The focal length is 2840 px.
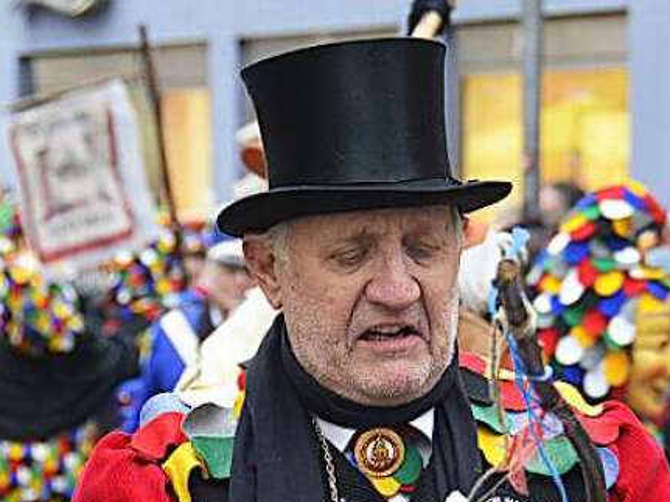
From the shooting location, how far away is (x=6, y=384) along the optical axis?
10.2m

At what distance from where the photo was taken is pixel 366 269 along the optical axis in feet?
11.8

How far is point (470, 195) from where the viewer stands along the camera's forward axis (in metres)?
3.64

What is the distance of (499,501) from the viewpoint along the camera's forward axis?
143 inches

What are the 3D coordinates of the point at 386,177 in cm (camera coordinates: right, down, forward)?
(6, -9, 358)

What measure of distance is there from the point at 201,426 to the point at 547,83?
13947mm

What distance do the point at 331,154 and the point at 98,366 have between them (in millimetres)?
6797

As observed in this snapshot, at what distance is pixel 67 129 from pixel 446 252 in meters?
7.53

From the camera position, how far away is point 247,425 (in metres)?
3.68

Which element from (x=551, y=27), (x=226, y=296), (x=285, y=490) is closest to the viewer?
(x=285, y=490)

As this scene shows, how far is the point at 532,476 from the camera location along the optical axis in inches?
145

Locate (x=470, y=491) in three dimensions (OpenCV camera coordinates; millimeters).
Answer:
(174, 309, 3632)

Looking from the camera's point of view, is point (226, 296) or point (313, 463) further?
point (226, 296)

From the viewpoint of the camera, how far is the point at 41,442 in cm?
1026

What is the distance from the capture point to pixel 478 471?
145 inches

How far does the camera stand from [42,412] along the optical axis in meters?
10.3

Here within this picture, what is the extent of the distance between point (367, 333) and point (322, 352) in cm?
7

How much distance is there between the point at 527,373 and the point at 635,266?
3416mm

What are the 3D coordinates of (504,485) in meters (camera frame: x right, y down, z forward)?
(0.22, 0.30, 3.65)

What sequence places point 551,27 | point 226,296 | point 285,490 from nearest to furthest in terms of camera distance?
point 285,490, point 226,296, point 551,27

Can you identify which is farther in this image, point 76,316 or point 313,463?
point 76,316

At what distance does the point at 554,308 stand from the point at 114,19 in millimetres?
15867
